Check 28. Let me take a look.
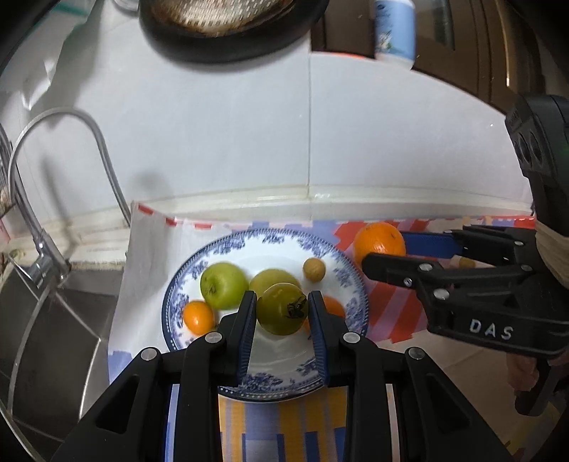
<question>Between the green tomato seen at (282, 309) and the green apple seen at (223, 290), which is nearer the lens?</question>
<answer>the green tomato</answer>
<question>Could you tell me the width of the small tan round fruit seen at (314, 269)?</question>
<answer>2.7cm</answer>
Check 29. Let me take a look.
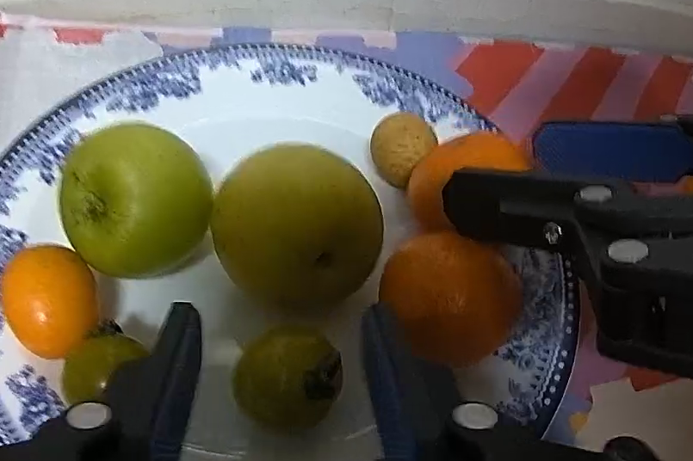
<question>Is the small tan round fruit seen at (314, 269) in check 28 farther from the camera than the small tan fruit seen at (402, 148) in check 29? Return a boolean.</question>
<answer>true</answer>
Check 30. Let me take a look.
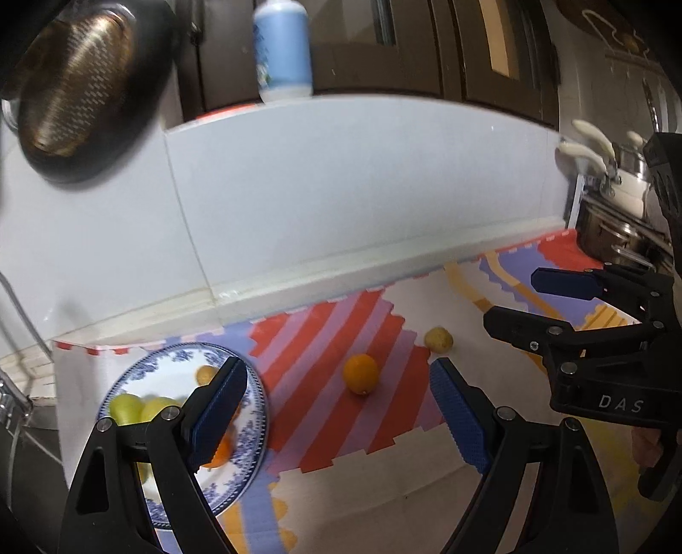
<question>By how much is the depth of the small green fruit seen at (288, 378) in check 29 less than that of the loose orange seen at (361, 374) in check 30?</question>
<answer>9.7cm</answer>
